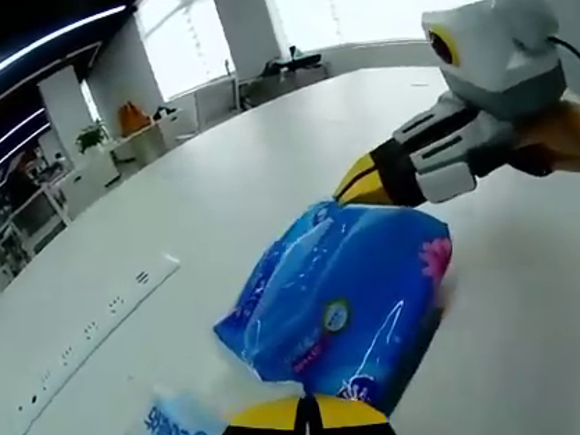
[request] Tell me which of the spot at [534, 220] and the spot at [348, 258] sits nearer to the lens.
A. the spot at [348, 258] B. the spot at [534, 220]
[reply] A.
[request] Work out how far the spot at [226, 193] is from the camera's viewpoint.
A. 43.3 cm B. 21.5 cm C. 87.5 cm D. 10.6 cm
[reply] A.
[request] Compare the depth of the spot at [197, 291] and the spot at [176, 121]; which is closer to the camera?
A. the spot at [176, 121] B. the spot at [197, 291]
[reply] B.
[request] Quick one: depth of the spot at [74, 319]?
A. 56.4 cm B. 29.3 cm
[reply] B.
